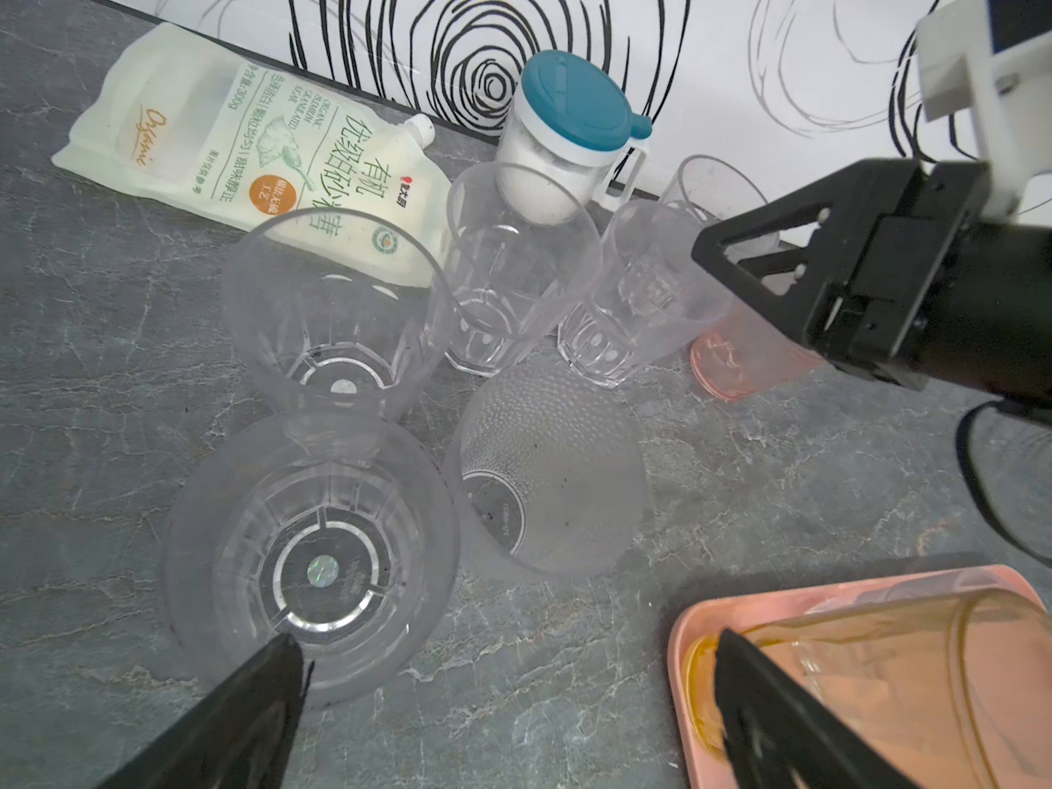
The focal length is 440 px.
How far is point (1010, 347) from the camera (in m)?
0.15
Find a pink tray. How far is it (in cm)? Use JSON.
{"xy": [745, 612], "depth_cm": 27.7}
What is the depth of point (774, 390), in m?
0.38
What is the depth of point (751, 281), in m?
0.20
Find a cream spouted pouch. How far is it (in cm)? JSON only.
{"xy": [210, 133], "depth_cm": 26.8}
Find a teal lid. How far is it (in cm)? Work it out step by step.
Position in the image: (574, 96)
Opposite edges: (533, 56), (623, 146)
Apparent span = sqrt((623 - 533)^2 + (146 - 56)^2) = 127 px
Physical span: about 8.4 cm
Distance from the camera = focal length * physical span / apparent span = 440 * 8.4 / 127 = 29.1 cm
